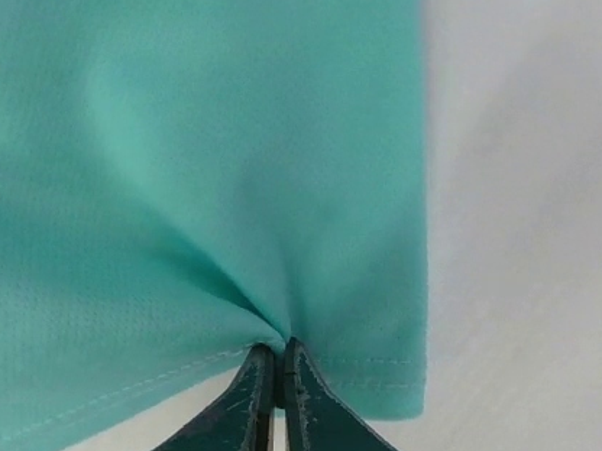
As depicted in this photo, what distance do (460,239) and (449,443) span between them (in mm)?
62

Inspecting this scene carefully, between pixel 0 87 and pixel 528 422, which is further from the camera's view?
pixel 528 422

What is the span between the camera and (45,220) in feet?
0.429

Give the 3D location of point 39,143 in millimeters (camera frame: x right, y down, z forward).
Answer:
(-58, -18, 128)

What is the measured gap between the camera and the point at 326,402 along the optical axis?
9.8 centimetres

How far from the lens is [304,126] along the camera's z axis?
0.433 ft

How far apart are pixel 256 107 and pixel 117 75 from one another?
0.031 m

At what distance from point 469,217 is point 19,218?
0.106m

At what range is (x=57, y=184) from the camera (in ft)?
0.427

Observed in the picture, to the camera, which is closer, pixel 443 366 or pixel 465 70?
pixel 465 70

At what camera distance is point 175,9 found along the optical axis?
0.408 feet

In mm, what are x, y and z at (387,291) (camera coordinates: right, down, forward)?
(22, 17, 143)

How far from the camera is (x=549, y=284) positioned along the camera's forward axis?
14.6cm

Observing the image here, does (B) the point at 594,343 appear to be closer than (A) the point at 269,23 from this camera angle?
No

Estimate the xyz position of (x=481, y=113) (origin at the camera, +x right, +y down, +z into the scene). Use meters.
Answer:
(0.041, -0.025, 0.132)

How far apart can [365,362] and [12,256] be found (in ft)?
0.298

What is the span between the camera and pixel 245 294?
5.46 inches

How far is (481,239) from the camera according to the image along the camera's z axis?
5.56 inches

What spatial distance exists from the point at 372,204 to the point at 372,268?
0.053 feet

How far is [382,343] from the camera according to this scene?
14.7 cm

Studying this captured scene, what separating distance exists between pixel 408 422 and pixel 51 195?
0.362 ft
